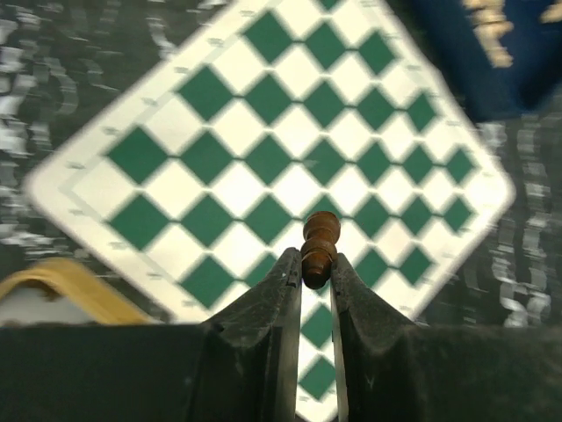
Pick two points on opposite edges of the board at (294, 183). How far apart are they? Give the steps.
Physical size ≈ 33.7 cm
Opposite edges: (155, 300), (431, 68)
Size in pixels = √((431 - 155)² + (300 - 68)²) = 361 px
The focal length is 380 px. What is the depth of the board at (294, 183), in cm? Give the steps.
Distance from the camera = focal length × physical size / size in pixels = 380 × 33.7 / 361 = 35.5 cm
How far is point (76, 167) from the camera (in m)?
0.283
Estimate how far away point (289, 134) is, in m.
0.338
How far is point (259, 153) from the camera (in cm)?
33.0
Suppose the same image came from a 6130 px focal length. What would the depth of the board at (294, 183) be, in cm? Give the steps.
Distance from the camera = focal length × physical size / size in pixels = 6130 × 33.7 / 361 = 572.2 cm
